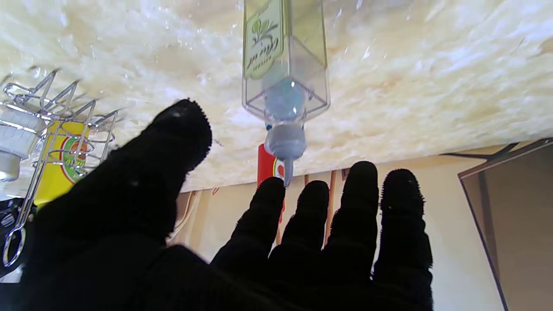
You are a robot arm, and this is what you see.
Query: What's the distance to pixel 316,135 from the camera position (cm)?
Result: 37.8 centimetres.
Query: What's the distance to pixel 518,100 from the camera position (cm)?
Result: 29.2 centimetres.
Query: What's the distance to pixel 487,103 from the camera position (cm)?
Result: 29.9 centimetres.
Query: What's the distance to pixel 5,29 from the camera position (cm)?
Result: 19.9 centimetres.
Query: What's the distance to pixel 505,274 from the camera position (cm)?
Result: 34.8 centimetres.
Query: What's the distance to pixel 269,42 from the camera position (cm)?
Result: 13.7 centimetres.
